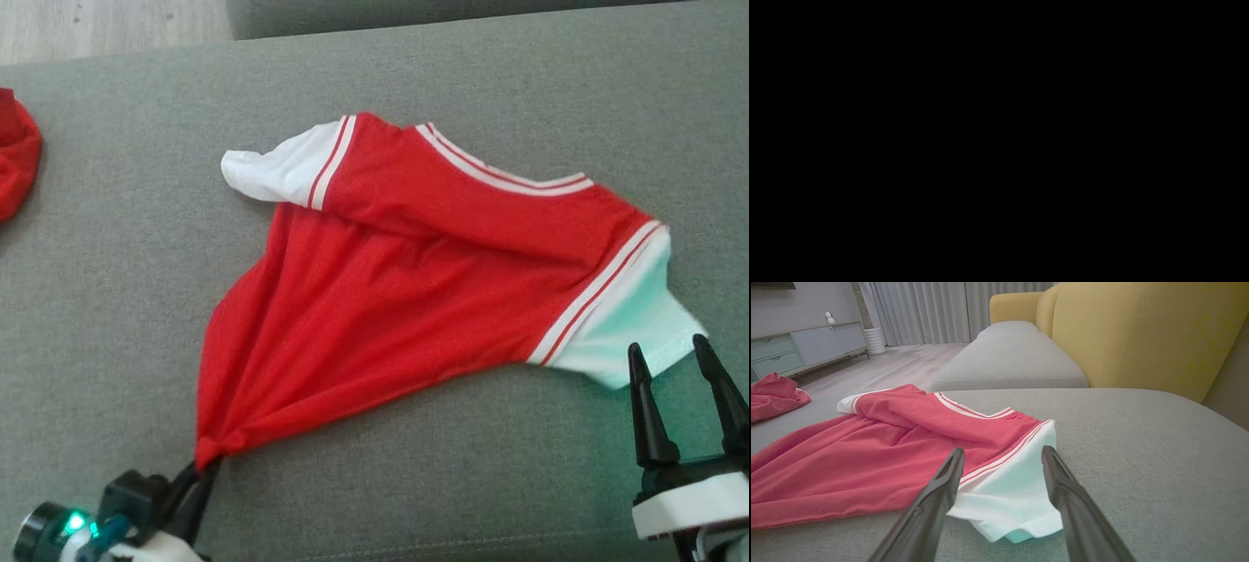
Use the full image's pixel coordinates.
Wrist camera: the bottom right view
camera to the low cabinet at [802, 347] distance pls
179.4 centimeters
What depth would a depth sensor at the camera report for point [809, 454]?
23.3 centimeters
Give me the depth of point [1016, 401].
36.4 centimeters
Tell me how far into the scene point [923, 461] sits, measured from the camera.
22.0 centimeters
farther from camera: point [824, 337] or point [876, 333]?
point [876, 333]
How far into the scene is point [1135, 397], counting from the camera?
37.7 centimeters
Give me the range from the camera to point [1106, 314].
56.7 centimeters
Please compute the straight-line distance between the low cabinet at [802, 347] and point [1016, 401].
258.4 centimeters
